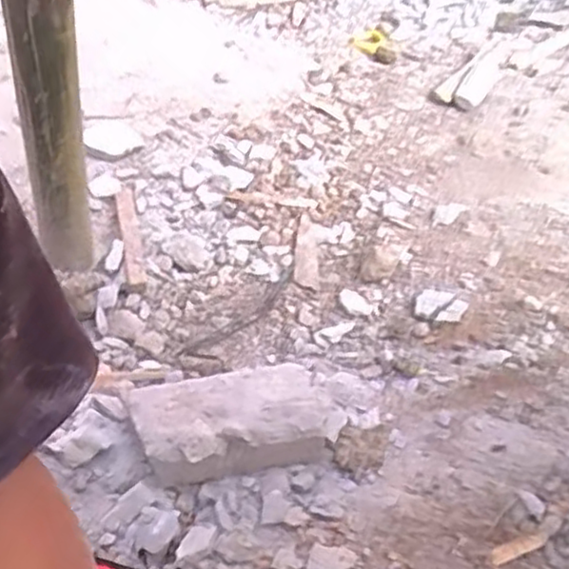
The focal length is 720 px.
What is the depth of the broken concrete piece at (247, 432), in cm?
81.2
